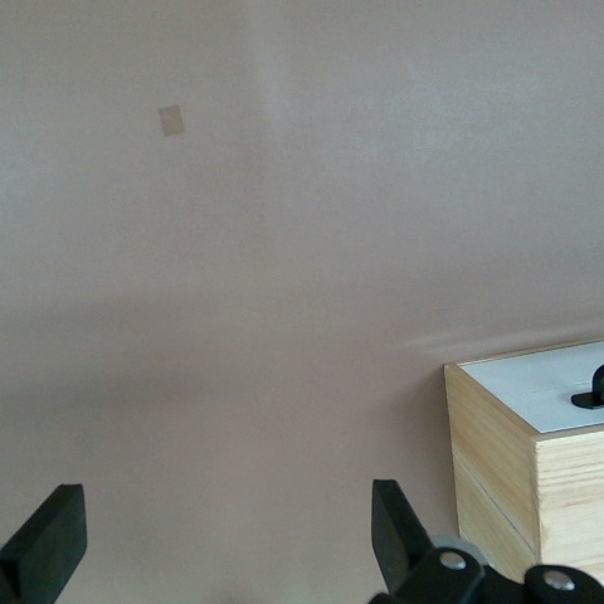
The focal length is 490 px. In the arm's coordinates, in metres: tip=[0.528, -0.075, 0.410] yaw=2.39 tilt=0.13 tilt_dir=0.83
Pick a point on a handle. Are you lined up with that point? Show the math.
Handle: at (600, 397)
Going straight down, the gripper lands at: (252, 282)
Error right in the image ≈ 0.311 m
Error up in the image ≈ -0.079 m
Image right, in the arm's axes = (cos(yaw), sin(yaw)) = (cos(2.39), sin(2.39)) = (-0.731, 0.683)
Image up, in the arm's axes = (-sin(yaw), cos(yaw)) = (-0.683, -0.731)
Move = error right × image right + error up × image up = 0.311 × (-0.731, 0.683) + (-0.079) × (-0.683, -0.731) = (-0.173, 0.270) m
Goal = tip + move = (0.528, -0.075) + (-0.173, 0.270) = (0.355, 0.195) m
Length of the move = √((-0.173)² + 0.270²) = 0.321 m
Lined up (within 0.02 m)? 0.321 ≥ 0.02, so no
